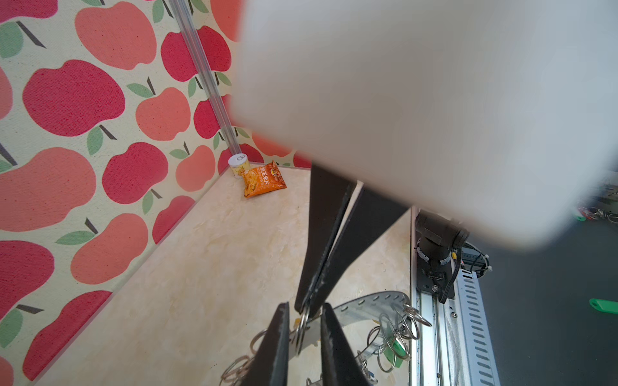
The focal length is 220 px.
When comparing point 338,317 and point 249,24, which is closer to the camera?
point 249,24

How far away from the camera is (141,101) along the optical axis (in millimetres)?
626

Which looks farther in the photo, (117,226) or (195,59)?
(195,59)

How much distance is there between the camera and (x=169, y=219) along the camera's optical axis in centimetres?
73.7

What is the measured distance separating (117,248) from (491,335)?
888mm

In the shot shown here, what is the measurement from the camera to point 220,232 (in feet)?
2.20

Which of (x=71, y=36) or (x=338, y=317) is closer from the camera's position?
(x=338, y=317)

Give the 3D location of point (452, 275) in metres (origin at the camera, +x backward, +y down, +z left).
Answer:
(-0.462, 0.172, -0.318)

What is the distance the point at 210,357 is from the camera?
43.5cm

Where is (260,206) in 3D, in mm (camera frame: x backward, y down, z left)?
(-723, 53, 146)

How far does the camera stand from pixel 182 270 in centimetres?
59.1

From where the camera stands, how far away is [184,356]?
0.44 m

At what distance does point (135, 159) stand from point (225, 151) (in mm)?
359

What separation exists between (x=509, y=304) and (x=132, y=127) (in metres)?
0.98

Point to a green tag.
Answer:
(396, 344)

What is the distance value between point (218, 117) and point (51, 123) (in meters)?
0.48

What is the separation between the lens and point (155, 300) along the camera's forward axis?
1.771 ft

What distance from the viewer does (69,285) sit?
514 millimetres
